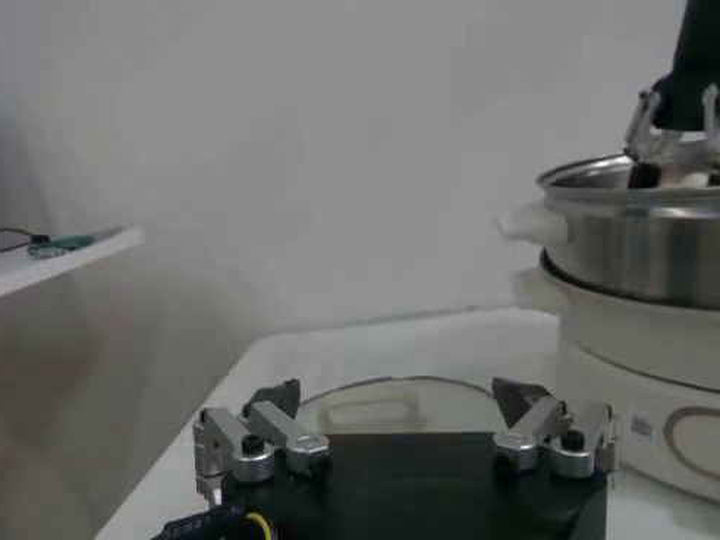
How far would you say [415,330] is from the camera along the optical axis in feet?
2.30

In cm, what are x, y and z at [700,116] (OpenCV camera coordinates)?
(23.9, -10.8, 33.1)

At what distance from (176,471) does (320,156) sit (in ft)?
1.49

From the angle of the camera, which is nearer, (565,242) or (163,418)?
(565,242)

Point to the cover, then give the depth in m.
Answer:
[383,404], 0.424 m

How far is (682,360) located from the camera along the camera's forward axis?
11.98 inches

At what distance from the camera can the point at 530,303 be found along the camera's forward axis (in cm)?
40.2

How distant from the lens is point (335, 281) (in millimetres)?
763

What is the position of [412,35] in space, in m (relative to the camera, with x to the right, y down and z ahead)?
(0.071, -0.316, 0.650)

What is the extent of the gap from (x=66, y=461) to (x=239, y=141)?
716mm

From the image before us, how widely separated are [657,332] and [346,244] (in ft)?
1.61

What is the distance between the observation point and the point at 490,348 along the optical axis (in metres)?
0.61

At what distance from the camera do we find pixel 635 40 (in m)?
0.61

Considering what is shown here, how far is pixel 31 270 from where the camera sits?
48.9 cm

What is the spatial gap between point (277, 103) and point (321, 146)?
0.09 meters

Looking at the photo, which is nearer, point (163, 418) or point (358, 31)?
point (358, 31)

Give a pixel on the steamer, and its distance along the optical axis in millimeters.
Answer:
(689, 250), 279 millimeters

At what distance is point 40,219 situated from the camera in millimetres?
813

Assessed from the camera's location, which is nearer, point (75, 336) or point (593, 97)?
point (593, 97)
